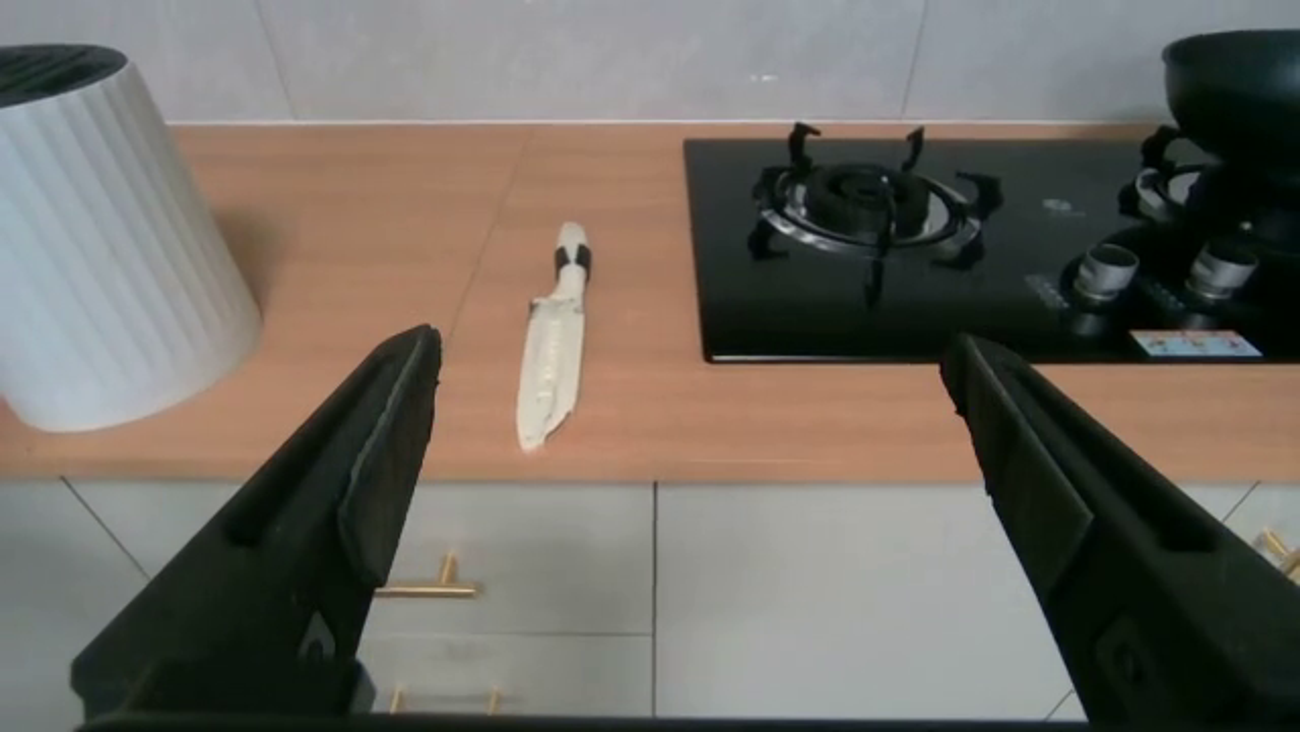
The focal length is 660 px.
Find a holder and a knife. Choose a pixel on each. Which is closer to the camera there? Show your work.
Holder: at (102, 242), depth ≈ 39.1 cm
Knife: at (553, 364), depth ≈ 48.7 cm
Comparison: 39.1 < 48.7
Closer: holder
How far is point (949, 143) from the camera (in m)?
0.865
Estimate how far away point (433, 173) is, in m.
0.771
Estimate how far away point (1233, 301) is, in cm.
56.2
